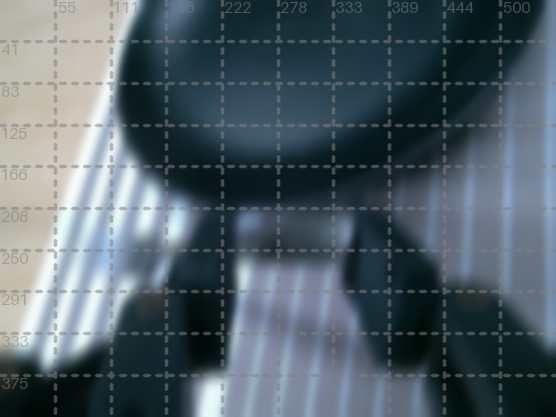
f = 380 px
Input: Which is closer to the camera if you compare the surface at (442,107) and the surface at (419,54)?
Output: surface at (442,107)
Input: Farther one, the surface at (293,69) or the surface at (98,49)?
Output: surface at (98,49)
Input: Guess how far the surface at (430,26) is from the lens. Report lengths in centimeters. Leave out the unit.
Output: 17.1
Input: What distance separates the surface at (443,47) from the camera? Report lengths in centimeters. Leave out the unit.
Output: 16.4
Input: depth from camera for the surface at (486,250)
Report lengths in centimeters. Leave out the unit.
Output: 14.3
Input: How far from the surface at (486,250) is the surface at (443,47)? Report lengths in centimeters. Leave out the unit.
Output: 8.7
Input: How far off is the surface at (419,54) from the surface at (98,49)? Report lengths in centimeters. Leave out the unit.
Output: 23.9
